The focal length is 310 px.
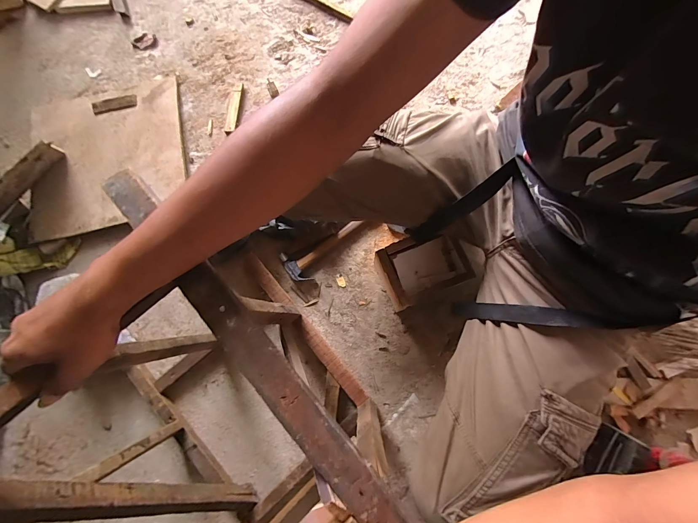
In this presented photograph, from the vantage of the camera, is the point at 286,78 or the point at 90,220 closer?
the point at 90,220

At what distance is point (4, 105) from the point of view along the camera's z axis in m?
0.806

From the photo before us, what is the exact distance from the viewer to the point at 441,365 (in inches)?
25.88

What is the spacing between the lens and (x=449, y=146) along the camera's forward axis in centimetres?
41.5

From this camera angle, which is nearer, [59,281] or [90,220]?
[59,281]

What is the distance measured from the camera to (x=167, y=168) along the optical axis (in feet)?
2.410

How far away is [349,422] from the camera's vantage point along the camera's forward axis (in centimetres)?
61.0

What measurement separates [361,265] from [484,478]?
43.5cm

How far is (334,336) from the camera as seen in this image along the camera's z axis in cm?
67.9

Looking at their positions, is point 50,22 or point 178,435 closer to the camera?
point 178,435

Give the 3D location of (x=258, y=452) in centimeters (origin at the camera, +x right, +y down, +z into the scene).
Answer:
(-18.4, 38.9, 63.6)

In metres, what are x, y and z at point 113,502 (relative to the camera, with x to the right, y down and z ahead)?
(-0.293, 0.300, 0.389)

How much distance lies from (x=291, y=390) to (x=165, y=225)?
17.6cm

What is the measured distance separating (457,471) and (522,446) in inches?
3.55

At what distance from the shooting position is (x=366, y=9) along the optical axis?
220mm

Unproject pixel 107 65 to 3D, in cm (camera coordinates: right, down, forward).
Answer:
(-63.8, -52.0, 82.7)

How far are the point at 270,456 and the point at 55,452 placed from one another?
447mm

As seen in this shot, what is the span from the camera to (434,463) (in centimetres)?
43.0

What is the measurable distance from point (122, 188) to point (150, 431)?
1.791 feet

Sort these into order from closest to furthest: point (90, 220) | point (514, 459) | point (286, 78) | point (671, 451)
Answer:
point (514, 459)
point (671, 451)
point (90, 220)
point (286, 78)

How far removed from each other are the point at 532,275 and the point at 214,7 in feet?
3.376

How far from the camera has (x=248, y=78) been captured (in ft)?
2.647

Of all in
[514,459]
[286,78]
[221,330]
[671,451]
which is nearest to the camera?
[221,330]
